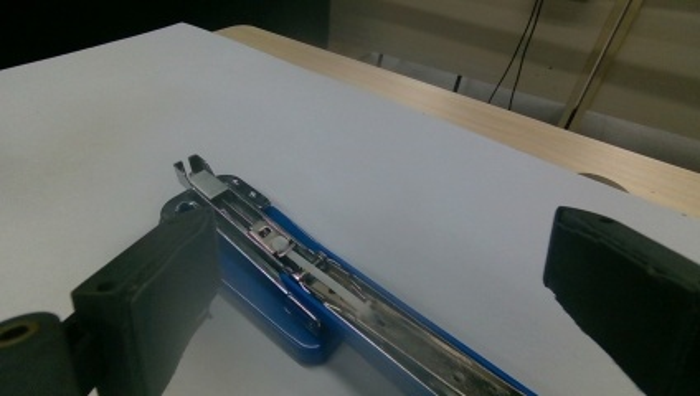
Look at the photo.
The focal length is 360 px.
What's the distance from my viewpoint to the spot at pixel (245, 132)? In millimetres, please. Roughly is fine.
Looking through the camera, the spot at pixel (245, 132) is about 300 millimeters away.
What's the distance from my viewpoint to the spot at pixel (539, 276)? In millimetres, please. Roughly is fine.
Looking through the camera, the spot at pixel (539, 276) is about 197 millimeters away.
What's the distance from my viewpoint to the spot at pixel (23, 264)? In millimetres, please. Roughly is fine.
Looking through the camera, the spot at pixel (23, 264) is about 198 millimeters away.
What's the distance from my viewpoint to the spot at pixel (111, 188)? In millimetres, please. Roughly is fine.
Looking through the camera, the spot at pixel (111, 188) is about 246 millimeters away.
